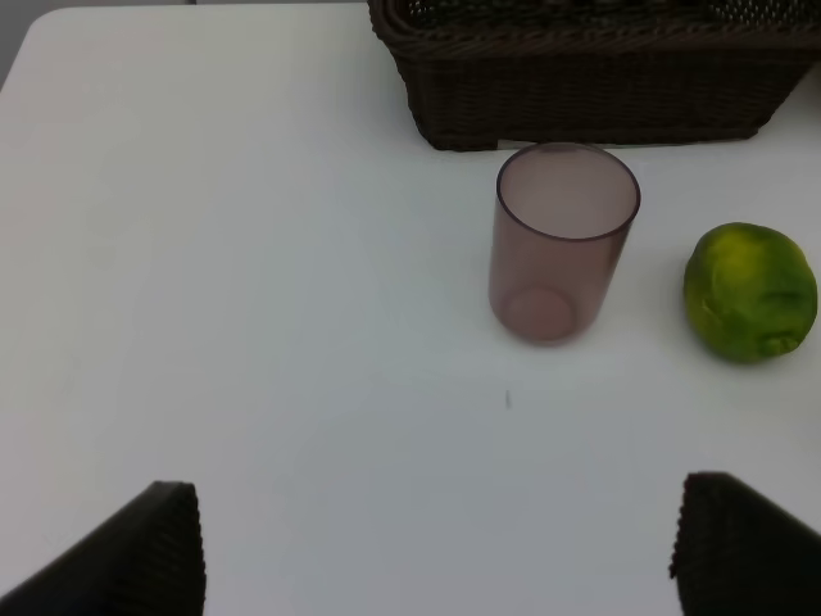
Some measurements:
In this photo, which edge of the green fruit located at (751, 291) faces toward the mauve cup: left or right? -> left
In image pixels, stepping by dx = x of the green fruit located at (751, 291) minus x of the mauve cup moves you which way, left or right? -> right
